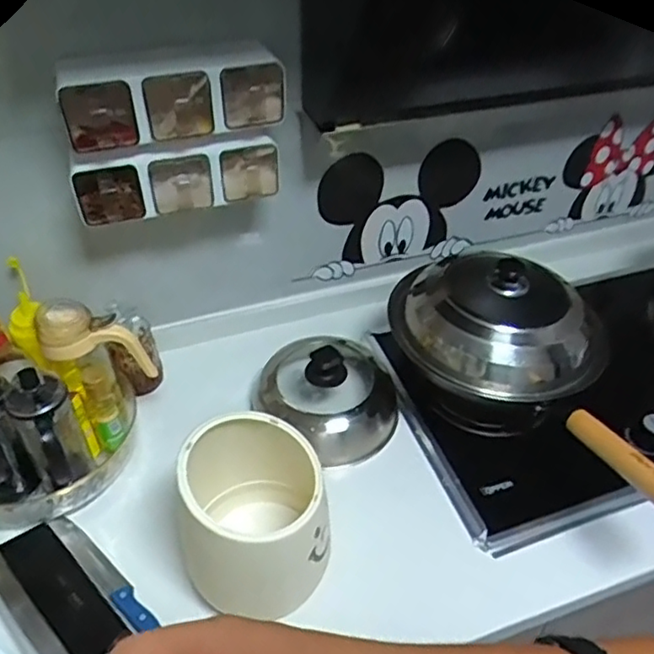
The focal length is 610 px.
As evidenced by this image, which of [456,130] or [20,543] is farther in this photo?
[456,130]

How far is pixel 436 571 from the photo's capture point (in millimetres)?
775

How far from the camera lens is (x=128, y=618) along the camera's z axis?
27.77 inches

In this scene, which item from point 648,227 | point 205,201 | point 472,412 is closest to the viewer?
point 205,201

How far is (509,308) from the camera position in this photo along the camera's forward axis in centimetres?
84.5

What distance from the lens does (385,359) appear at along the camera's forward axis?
102.0 cm

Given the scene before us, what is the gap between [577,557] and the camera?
2.544 ft

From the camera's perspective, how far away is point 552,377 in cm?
82.1

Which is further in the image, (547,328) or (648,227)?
(648,227)

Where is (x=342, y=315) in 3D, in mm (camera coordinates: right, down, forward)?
(28, -20, 1104)

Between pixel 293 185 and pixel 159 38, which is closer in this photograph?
pixel 159 38

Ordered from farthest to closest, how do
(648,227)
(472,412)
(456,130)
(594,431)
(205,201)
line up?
(648,227), (456,130), (472,412), (205,201), (594,431)

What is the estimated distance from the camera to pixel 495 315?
33.81 inches

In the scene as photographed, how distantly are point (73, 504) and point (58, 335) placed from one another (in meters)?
0.227

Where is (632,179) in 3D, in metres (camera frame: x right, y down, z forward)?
(0.579, -0.279, 1.164)

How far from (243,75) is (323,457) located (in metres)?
0.509

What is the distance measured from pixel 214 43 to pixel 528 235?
0.707 m

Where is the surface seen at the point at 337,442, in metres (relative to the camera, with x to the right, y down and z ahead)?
(0.015, 0.165, 0.877)

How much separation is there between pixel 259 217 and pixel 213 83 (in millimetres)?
319

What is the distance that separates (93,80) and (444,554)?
2.292 ft

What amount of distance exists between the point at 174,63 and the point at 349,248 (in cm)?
43.5

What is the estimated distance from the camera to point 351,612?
784mm

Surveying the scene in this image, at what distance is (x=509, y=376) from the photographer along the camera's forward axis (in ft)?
2.586
